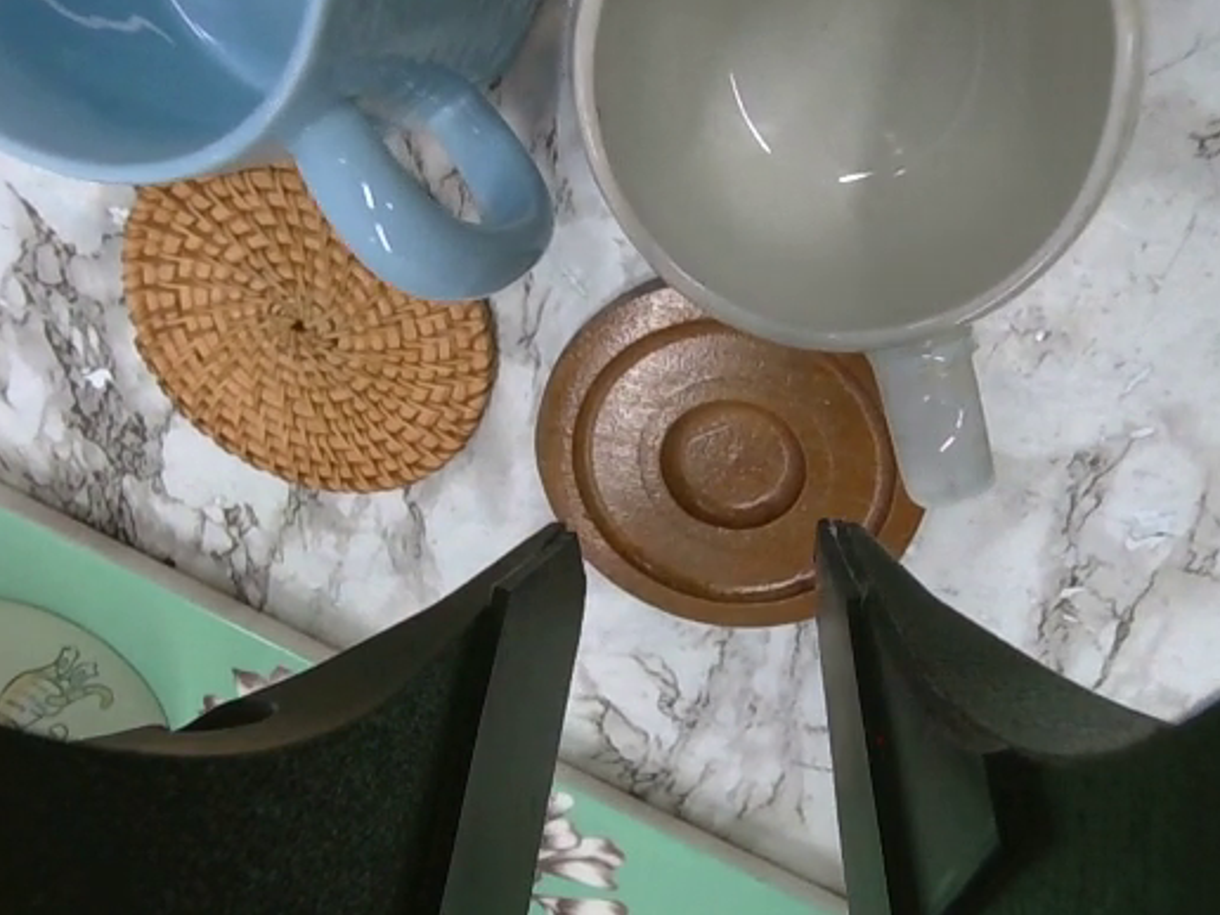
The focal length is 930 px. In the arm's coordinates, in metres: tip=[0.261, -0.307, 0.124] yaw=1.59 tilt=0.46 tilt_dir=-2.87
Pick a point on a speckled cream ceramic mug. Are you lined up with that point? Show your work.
Speckled cream ceramic mug: at (857, 65)
Going straight down, the gripper lands at: (758, 337)
Offset right in the image: about 0.022 m
Offset up in the image: about 0.067 m
Image right, in the arm's axes = (cos(yaw), sin(yaw)) = (cos(1.59), sin(1.59)) = (-0.019, 1.000)
Image up, in the arm's axes = (-sin(yaw), cos(yaw)) = (-1.000, -0.019)
Move = offset right * image right + offset up * image up = 0.022 * (-0.019, 1.000) + 0.067 * (-1.000, -0.019) = (-0.067, 0.021) m
Goal = tip + move = (0.261, -0.307) + (-0.067, 0.021) = (0.194, -0.286) m
Distance to move = sqrt((-0.067)^2 + 0.021^2) = 0.070 m
Lined up (within 0.02 m)? 0.070 >= 0.02, so no
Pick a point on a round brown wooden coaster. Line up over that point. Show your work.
Round brown wooden coaster: at (698, 443)
Going straight down, the gripper lands at: (758, 337)
Offset right in the image: about -0.017 m
Offset up in the image: about -0.034 m
Image right, in the arm's axes = (cos(yaw), sin(yaw)) = (cos(1.59), sin(1.59)) = (-0.019, 1.000)
Image up, in the arm's axes = (-sin(yaw), cos(yaw)) = (-1.000, -0.019)
Move = offset right * image right + offset up * image up = -0.017 * (-0.019, 1.000) + (-0.034) * (-1.000, -0.019) = (0.034, -0.016) m
Goal = tip + move = (0.261, -0.307) + (0.034, -0.016) = (0.295, -0.323) m
Distance to move = sqrt(0.034^2 + (-0.016)^2) = 0.038 m
Lined up already (within 0.02 m)? 0.038 >= 0.02, so no
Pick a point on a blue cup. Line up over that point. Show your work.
Blue cup: at (199, 10)
Going straight down, the gripper lands at: (758, 337)
Offset right in the image: about -0.127 m
Offset up in the image: about 0.078 m
Image right, in the arm's axes = (cos(yaw), sin(yaw)) = (cos(1.59), sin(1.59)) = (-0.019, 1.000)
Image up, in the arm's axes = (-sin(yaw), cos(yaw)) = (-1.000, -0.019)
Move = offset right * image right + offset up * image up = -0.127 * (-0.019, 1.000) + 0.078 * (-1.000, -0.019) = (-0.076, -0.128) m
Goal = tip + move = (0.261, -0.307) + (-0.076, -0.128) = (0.185, -0.435) m
Distance to move = sqrt((-0.076)^2 + (-0.128)^2) = 0.149 m
Lined up already (within 0.02 m)? 0.149 >= 0.02, so no
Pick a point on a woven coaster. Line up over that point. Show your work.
Woven coaster: at (346, 384)
Going straight down, the gripper lands at: (758, 337)
Offset right in the image: about -0.118 m
Offset up in the image: about -0.020 m
Image right, in the arm's axes = (cos(yaw), sin(yaw)) = (cos(1.59), sin(1.59)) = (-0.019, 1.000)
Image up, in the arm's axes = (-sin(yaw), cos(yaw)) = (-1.000, -0.019)
Move = offset right * image right + offset up * image up = -0.118 * (-0.019, 1.000) + (-0.020) * (-1.000, -0.019) = (0.022, -0.118) m
Goal = tip + move = (0.261, -0.307) + (0.022, -0.118) = (0.283, -0.425) m
Distance to move = sqrt(0.022^2 + (-0.118)^2) = 0.120 m
Lined up already (within 0.02 m)? 0.120 >= 0.02, so no
